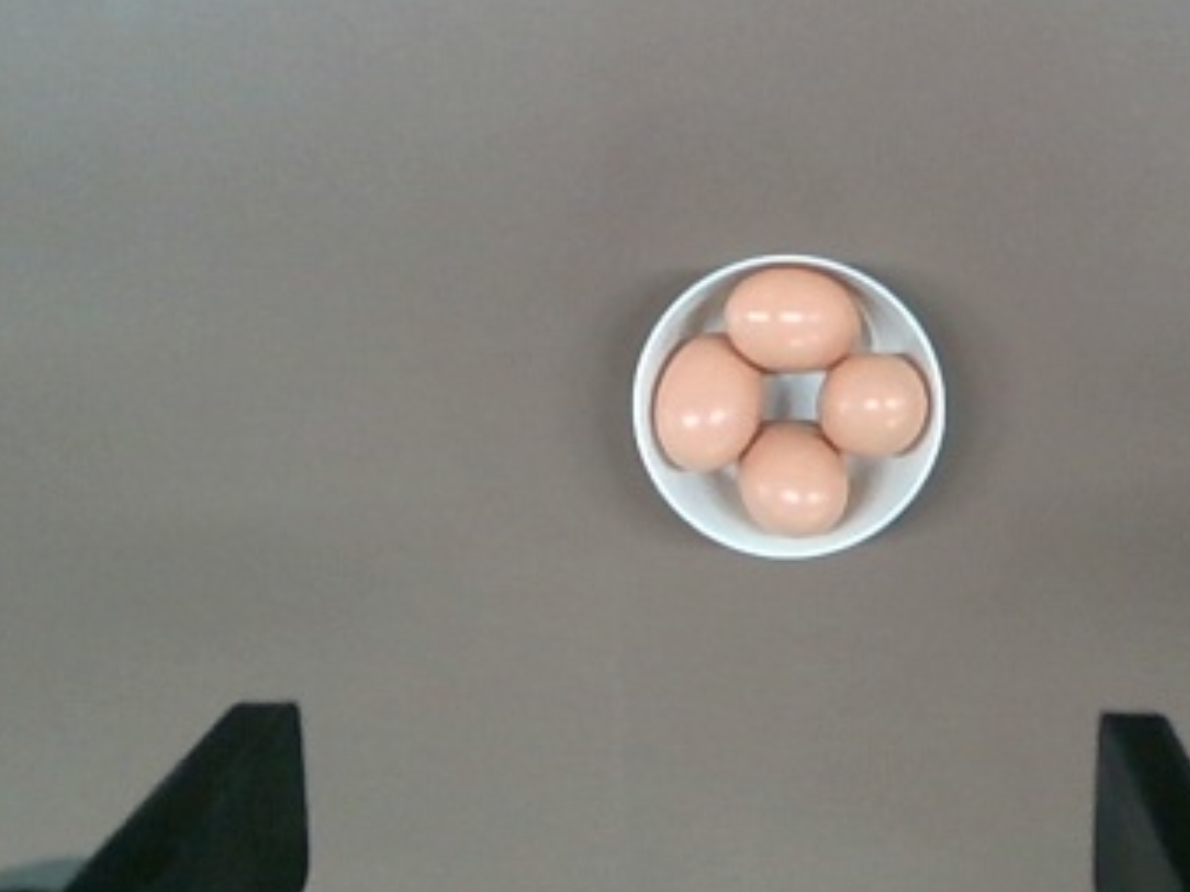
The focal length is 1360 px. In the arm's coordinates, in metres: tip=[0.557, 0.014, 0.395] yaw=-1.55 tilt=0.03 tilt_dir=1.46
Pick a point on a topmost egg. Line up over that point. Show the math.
Topmost egg: at (796, 320)
Spot straight below the gripper: (793, 301)
Gap right in the picture ≈ 0.001 m
Gap up in the picture ≈ -0.007 m
Picture right, in the arm's axes = (cos(yaw), sin(yaw)) = (cos(-1.55), sin(-1.55)) = (0.021, -1.000)
Picture up, in the arm's axes = (-sin(yaw), cos(yaw)) = (1.000, 0.021)
Move = gap right × picture right + gap up × picture up = 0.001 × (0.021, -1.000) + (-0.007) × (1.000, 0.021) = (-0.007, -0.001) m
New position = tip + move = (0.557, 0.014) + (-0.007, -0.001) = (0.550, 0.013) m
Distance to move = √((-0.007)² + (-0.001)²) = 0.007 m
Lined up already (within 0.02 m)? 0.007 < 0.02, so yes
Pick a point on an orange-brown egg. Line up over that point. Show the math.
Orange-brown egg: at (708, 390)
Spot straight below the gripper: (793, 301)
Gap right in the picture ≈ -0.033 m
Gap up in the picture ≈ -0.033 m
Picture right, in the arm's axes = (cos(yaw), sin(yaw)) = (cos(-1.55), sin(-1.55)) = (0.021, -1.000)
Picture up, in the arm's axes = (-sin(yaw), cos(yaw)) = (1.000, 0.021)
Move = gap right × picture right + gap up × picture up = -0.033 × (0.021, -1.000) + (-0.033) × (1.000, 0.021) = (-0.034, 0.032) m
New position = tip + move = (0.557, 0.014) + (-0.034, 0.032) = (0.523, 0.046) m
Distance to move = √((-0.034)² + 0.032²) = 0.047 m
Lined up already (within 0.02 m)? 0.047 ≥ 0.02, so no
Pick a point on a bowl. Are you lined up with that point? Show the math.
Bowl: at (887, 484)
Spot straight below the gripper: (793, 301)
Gap right in the picture ≈ 0.035 m
Gap up in the picture ≈ -0.076 m
Picture right, in the arm's axes = (cos(yaw), sin(yaw)) = (cos(-1.55), sin(-1.55)) = (0.021, -1.000)
Picture up, in the arm's axes = (-sin(yaw), cos(yaw)) = (1.000, 0.021)
Move = gap right × picture right + gap up × picture up = 0.035 × (0.021, -1.000) + (-0.076) × (1.000, 0.021) = (-0.075, -0.037) m
New position = tip + move = (0.557, 0.014) + (-0.075, -0.037) = (0.482, -0.023) m
Distance to move = √((-0.075)² + (-0.037)²) = 0.084 m
Lined up (within 0.02 m)? 0.084 ≥ 0.02, so no
